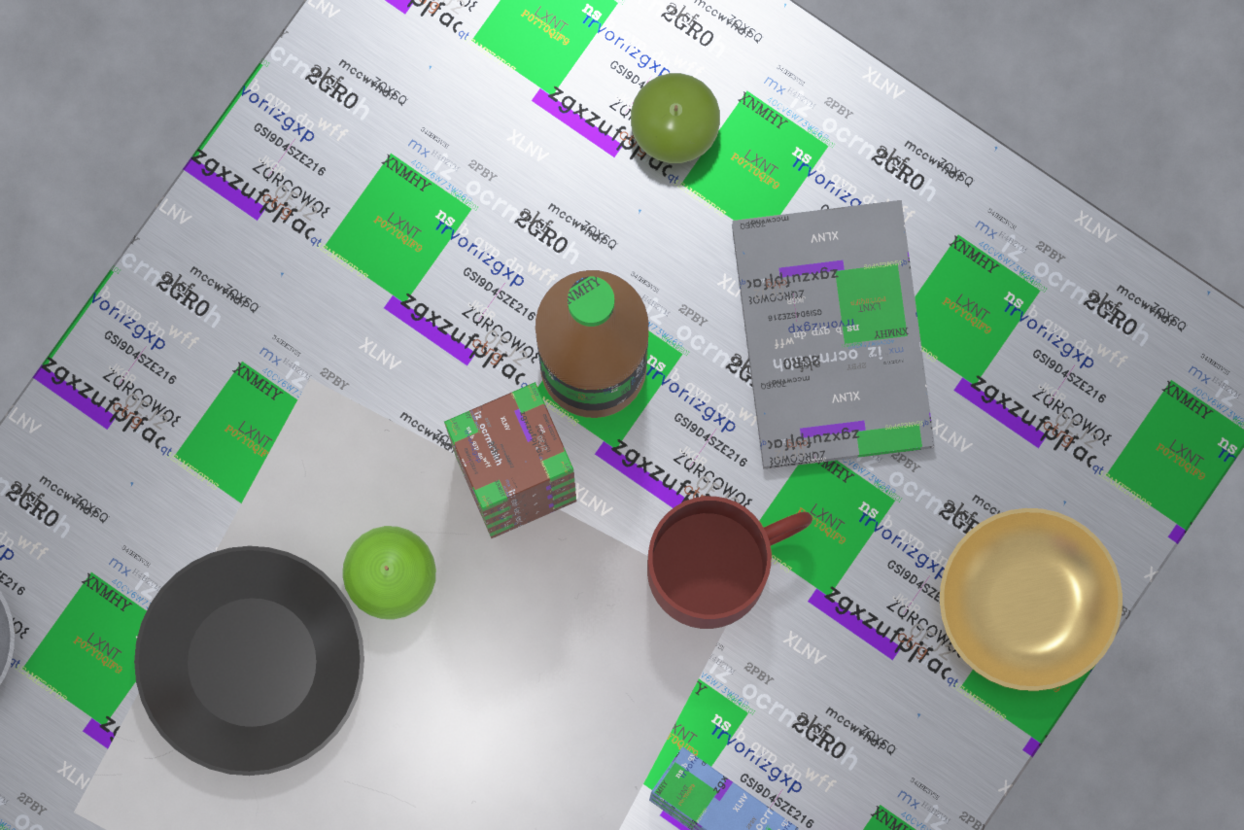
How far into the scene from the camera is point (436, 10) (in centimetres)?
294.5

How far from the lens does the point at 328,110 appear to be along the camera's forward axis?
2.936m

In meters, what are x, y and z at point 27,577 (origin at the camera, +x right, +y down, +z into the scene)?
(-0.420, 0.115, 2.893)

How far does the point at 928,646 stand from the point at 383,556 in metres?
0.391

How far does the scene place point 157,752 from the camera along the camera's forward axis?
2.877 m

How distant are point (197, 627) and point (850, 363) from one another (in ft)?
1.631

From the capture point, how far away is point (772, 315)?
2901mm

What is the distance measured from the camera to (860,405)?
2893 mm

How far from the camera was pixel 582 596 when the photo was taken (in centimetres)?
289.2

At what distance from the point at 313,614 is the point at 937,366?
0.476 meters

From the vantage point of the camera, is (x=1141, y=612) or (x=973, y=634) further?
(x=1141, y=612)

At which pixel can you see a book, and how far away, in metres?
(832, 334), 2.899 metres

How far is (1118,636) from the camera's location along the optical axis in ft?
12.128

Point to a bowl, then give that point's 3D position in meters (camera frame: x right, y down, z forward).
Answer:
(1030, 599), at (0.288, 0.130, 2.888)

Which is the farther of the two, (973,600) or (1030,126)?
(1030,126)

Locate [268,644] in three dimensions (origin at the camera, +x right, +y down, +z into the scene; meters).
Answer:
(-0.249, 0.162, 2.883)

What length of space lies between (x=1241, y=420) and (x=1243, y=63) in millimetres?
925

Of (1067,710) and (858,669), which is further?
(1067,710)

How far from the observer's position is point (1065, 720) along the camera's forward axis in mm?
3687
